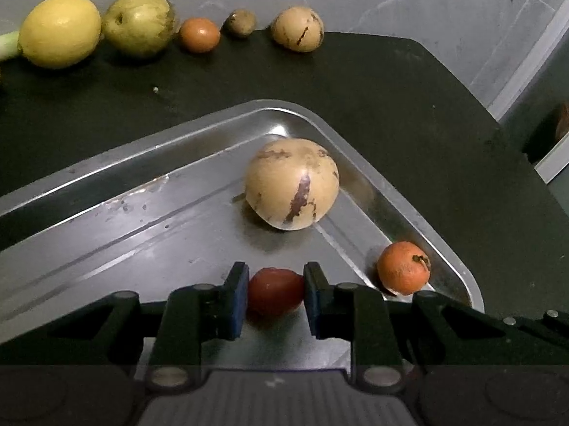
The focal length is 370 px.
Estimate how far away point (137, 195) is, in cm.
18.8
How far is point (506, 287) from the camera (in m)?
0.229
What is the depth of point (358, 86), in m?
0.320
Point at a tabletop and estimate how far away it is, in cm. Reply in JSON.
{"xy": [420, 100], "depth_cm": 34.3}
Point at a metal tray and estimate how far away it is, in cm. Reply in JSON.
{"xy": [29, 188], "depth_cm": 15.4}
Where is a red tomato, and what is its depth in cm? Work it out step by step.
Location: (275, 291)
Edge pixels: (276, 268), (276, 316)
Apparent size = 316 - 268 = 48 px
True size ≈ 2.2 cm
Depth = focal length · true size / apparent size = 370 · 2.2 / 48 = 17.0 cm
